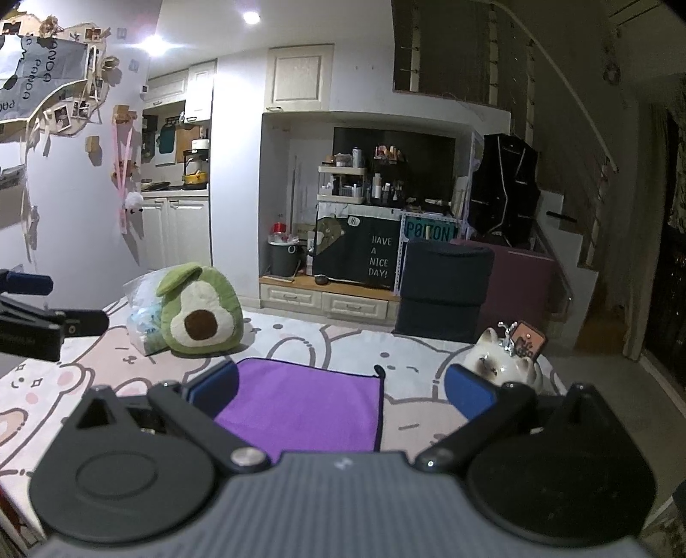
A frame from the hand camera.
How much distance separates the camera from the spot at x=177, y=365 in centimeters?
57 cm
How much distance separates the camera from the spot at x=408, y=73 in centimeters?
168 cm
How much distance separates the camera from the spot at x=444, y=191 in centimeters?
232 cm
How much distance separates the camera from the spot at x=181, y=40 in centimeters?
149 cm
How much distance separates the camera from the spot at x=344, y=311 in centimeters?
238 cm
